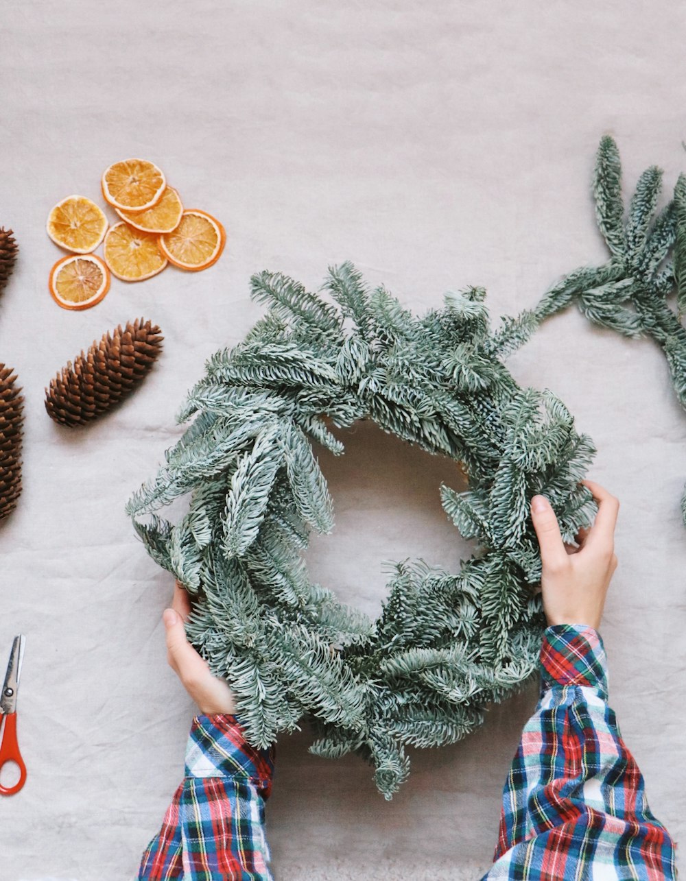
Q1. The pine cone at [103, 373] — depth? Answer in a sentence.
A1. The z-distance from the camera to the pine cone at [103, 373] is 84.4 cm.

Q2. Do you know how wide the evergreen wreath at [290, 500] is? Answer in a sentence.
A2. The evergreen wreath at [290, 500] has a width of 39.9 cm.

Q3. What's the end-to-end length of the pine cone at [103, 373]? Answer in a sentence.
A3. The longest measurement of the pine cone at [103, 373] is around 11.8 cm.

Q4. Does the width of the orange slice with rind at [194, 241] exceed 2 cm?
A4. Yes.

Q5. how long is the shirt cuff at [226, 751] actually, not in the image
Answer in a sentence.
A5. The span of the shirt cuff at [226, 751] along its longest direction is 7.1 cm.

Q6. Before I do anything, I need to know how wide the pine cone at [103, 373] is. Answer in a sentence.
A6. Measured across, the pine cone at [103, 373] comes to 5.1 cm.

